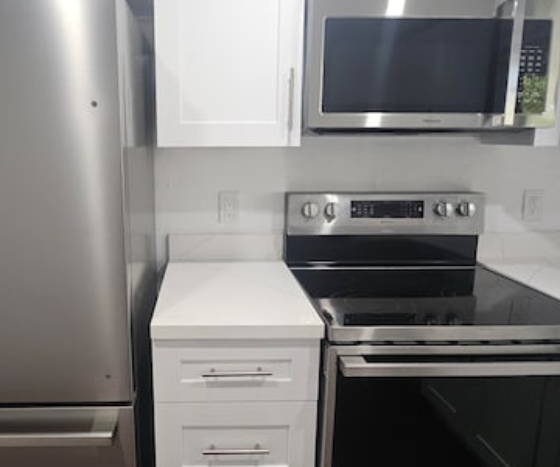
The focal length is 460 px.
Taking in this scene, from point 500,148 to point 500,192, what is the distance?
18cm

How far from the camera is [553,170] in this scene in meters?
2.06

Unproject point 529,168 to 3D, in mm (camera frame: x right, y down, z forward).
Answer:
(997, -264, 2039)

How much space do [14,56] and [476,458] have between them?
5.31ft

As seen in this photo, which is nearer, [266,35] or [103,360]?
[103,360]

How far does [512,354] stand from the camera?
137 cm

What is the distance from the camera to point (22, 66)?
3.26 feet

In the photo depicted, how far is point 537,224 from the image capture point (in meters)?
2.08

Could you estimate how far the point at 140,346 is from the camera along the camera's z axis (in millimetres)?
1379

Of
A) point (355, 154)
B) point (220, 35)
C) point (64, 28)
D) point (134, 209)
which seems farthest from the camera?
point (355, 154)

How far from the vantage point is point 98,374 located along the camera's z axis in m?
1.16

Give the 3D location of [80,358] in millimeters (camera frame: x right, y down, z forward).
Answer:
(-521, 325, 1142)

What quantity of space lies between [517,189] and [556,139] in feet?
1.13

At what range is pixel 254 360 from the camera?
1.32 meters

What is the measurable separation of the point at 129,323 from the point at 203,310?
0.24 m

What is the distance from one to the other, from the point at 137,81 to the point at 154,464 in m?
1.23

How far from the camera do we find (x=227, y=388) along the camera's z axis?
1.32m

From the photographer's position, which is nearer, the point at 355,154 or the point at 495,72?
the point at 495,72

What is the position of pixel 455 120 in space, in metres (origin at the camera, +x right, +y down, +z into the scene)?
(0.53, -0.35, 1.52)

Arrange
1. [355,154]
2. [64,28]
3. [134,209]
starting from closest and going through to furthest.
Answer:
1. [64,28]
2. [134,209]
3. [355,154]

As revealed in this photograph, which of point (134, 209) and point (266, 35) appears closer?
point (134, 209)

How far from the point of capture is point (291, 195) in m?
1.83

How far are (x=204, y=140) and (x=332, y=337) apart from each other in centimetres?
75
